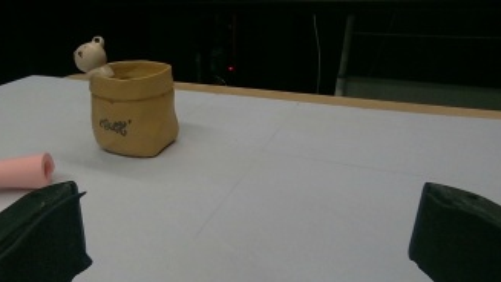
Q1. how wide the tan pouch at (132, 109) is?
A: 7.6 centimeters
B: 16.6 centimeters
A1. A

